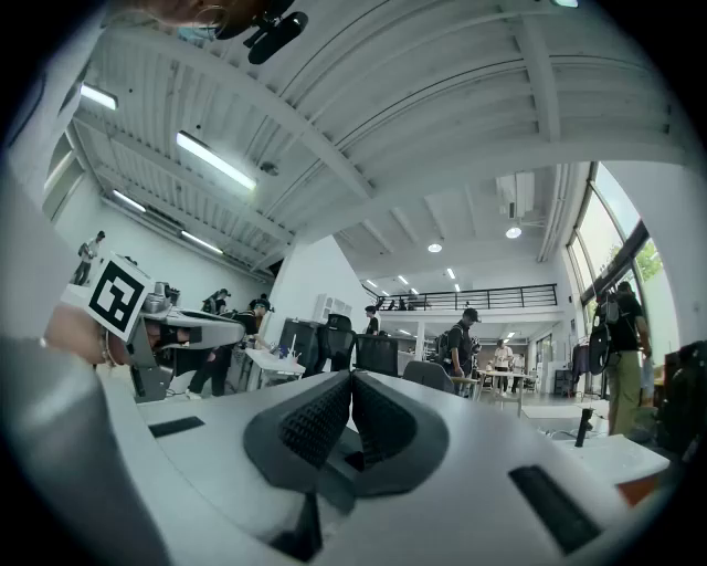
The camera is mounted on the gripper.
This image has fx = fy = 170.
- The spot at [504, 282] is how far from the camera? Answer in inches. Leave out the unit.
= 192.7
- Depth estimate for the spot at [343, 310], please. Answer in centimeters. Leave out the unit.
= 417.7
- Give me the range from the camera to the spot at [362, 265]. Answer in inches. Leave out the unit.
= 334.6
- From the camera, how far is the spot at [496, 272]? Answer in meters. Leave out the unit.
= 5.128
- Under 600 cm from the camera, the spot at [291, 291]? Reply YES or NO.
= YES
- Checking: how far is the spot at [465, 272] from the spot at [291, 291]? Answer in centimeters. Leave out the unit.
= 646.5
